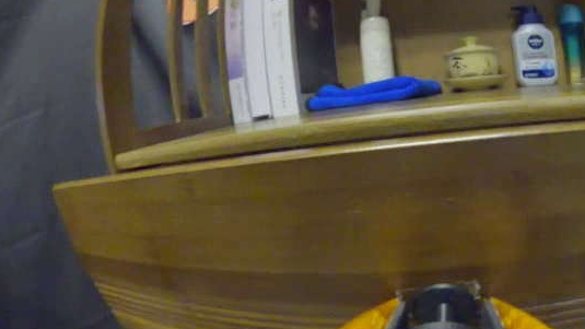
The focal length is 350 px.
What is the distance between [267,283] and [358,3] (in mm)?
547

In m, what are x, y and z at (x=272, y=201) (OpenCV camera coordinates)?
(-0.009, 0.018, 0.153)

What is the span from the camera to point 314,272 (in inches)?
6.15

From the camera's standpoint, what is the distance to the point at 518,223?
112mm

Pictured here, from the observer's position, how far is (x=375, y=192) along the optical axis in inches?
5.23

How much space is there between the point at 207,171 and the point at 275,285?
0.07 m

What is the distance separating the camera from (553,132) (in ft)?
0.32

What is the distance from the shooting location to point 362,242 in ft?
0.46

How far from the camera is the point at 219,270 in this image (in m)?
0.18

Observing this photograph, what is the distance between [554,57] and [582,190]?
17.27 inches

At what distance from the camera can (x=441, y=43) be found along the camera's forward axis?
1.706 ft

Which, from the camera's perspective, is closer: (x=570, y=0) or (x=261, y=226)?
(x=261, y=226)

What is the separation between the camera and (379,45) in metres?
0.49

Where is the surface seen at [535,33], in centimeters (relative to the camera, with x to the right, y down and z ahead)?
(33.3, -23.2, 39.2)

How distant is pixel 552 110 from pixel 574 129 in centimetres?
1.3

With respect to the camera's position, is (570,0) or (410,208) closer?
(410,208)

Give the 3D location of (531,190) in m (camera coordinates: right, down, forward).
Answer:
(0.087, 0.012, 0.107)

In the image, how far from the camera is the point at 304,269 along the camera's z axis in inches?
6.22

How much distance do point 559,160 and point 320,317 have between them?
0.14 meters

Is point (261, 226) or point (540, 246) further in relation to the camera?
point (261, 226)

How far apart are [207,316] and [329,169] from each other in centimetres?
14.5
